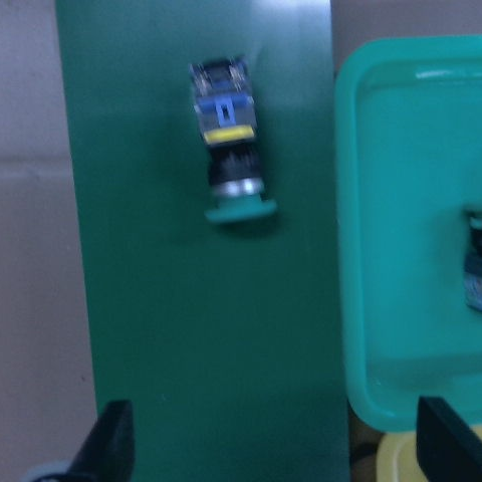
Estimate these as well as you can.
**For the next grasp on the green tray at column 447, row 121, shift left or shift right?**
right

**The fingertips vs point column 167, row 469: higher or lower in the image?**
higher

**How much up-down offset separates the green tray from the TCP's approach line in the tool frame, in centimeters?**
up: 12.8cm

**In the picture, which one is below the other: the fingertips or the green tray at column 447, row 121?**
the fingertips

